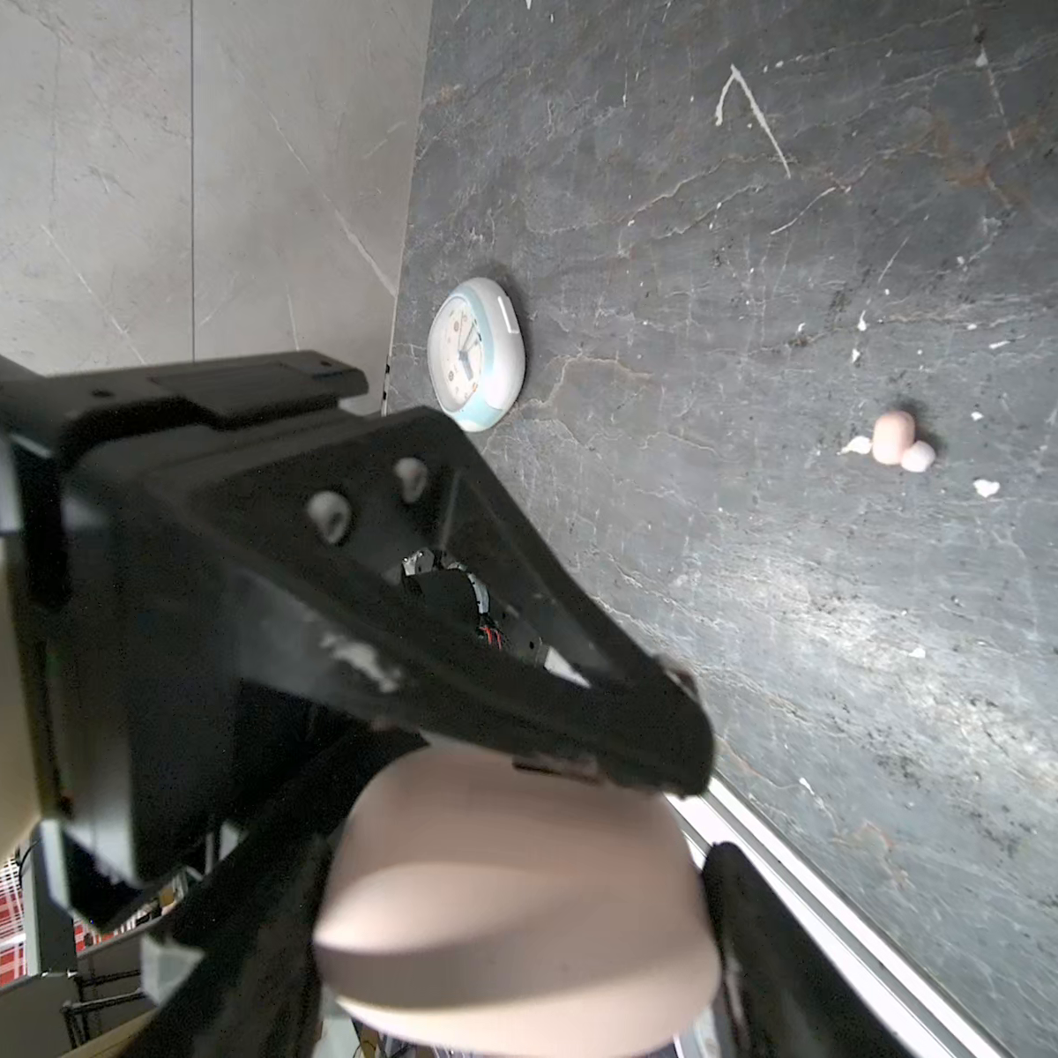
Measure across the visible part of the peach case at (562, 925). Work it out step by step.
Actual size ≈ 5.5 cm
Opposite edges: (331, 867), (714, 963)
Apparent size = √((714 − 331)² + (963 − 867)²) = 395 px
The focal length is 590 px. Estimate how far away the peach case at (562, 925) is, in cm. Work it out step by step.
Distance = focal length × actual size / apparent size = 590 × 5.5 / 395 = 8.2 cm
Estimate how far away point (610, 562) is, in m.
0.41
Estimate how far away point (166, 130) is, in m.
0.52
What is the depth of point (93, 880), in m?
0.11
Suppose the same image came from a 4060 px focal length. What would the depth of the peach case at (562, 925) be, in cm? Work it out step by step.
Distance = focal length × actual size / apparent size = 4060 × 5.5 / 395 = 56.5 cm
